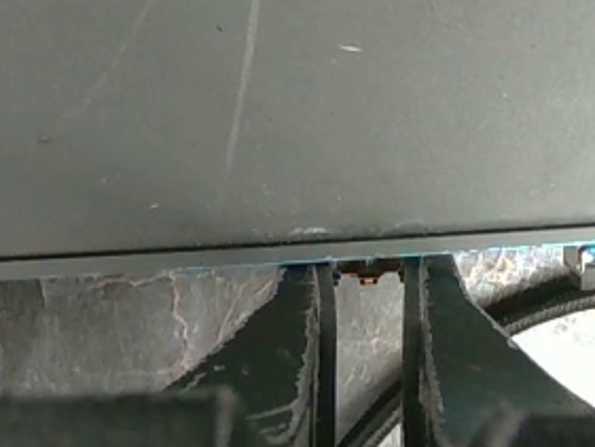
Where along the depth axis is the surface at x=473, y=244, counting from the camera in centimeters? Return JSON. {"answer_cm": 11.9}
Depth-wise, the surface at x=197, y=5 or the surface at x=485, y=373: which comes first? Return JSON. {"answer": "surface at x=485, y=373"}
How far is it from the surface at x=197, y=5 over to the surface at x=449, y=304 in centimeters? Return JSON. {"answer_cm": 5.3}
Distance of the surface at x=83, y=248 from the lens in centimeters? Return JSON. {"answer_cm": 12.1}
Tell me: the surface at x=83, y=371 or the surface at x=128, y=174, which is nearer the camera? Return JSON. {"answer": "surface at x=128, y=174"}
